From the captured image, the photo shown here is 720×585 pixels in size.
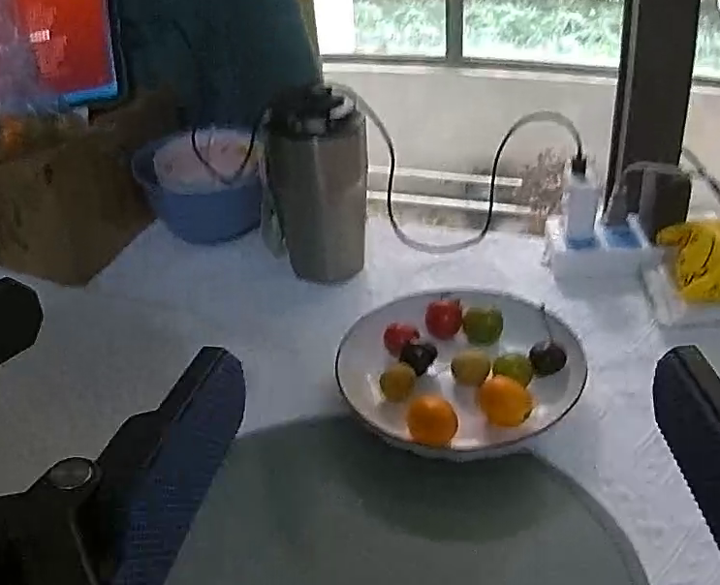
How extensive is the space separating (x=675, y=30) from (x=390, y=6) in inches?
63.82

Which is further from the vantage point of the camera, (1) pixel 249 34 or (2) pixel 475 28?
(2) pixel 475 28

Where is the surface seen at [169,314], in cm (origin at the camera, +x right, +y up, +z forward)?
(-17.4, -2.4, 52.6)

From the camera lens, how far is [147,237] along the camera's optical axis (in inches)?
24.93

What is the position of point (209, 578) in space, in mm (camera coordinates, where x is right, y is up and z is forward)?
(-92, -171, 316)

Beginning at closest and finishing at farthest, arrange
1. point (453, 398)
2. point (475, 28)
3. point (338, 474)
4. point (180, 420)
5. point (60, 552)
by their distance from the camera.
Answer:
point (60, 552) < point (180, 420) < point (338, 474) < point (453, 398) < point (475, 28)

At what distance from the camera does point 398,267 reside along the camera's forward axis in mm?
572

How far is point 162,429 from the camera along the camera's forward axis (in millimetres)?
100

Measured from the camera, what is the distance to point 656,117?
0.558 meters

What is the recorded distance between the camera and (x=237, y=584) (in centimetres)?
31.4

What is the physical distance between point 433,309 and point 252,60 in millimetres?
319

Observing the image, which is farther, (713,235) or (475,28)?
(475,28)

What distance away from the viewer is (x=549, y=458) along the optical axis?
371 mm

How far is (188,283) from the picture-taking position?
0.564 metres

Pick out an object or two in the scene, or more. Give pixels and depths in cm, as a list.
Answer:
- plate [554, 408]: 38.5 cm

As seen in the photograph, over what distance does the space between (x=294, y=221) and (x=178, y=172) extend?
15.7cm

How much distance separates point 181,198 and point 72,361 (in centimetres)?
19.1

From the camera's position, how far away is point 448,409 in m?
0.373
